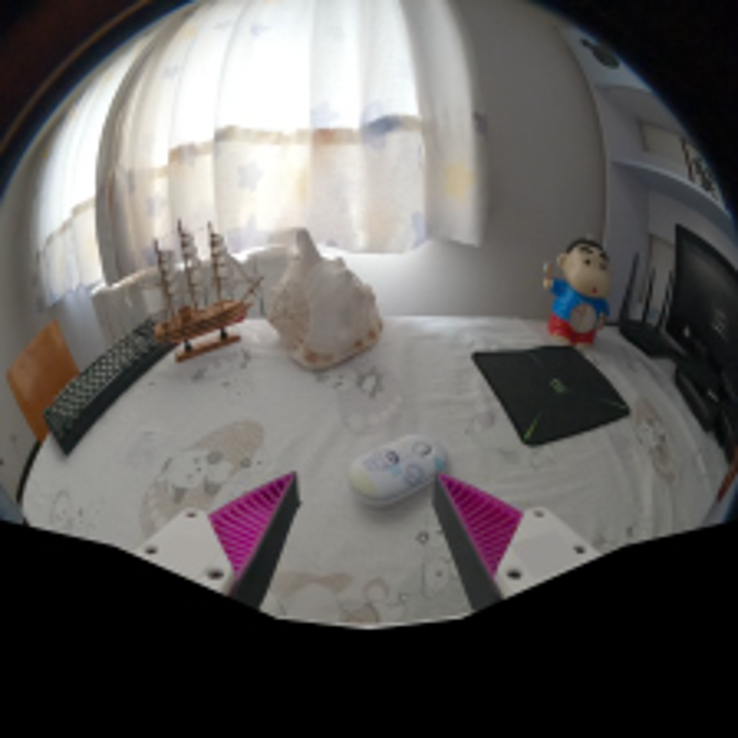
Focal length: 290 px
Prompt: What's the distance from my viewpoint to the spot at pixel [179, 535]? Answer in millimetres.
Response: Roughly 74 millimetres.

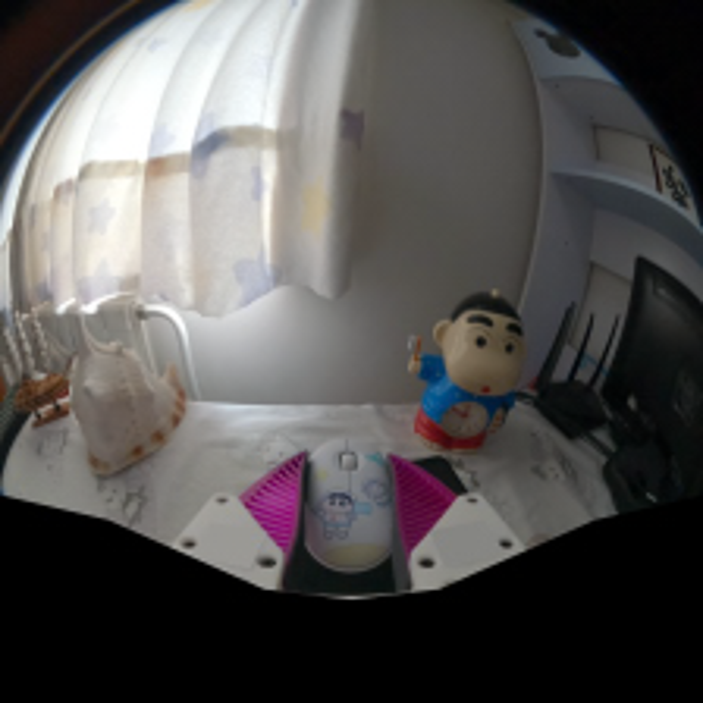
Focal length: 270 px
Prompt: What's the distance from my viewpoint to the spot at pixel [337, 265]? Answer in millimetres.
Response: Roughly 472 millimetres.

